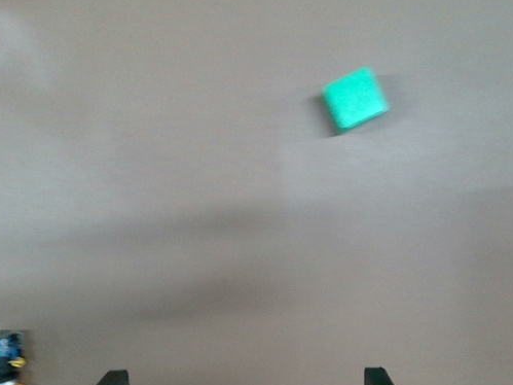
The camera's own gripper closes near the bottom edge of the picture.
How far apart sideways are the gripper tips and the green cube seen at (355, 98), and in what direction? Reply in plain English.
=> Best guess: 0.098 m right.
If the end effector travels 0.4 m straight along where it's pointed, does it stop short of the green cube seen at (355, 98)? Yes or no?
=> no
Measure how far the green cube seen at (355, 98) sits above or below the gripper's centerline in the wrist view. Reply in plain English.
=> You need 0.165 m up.
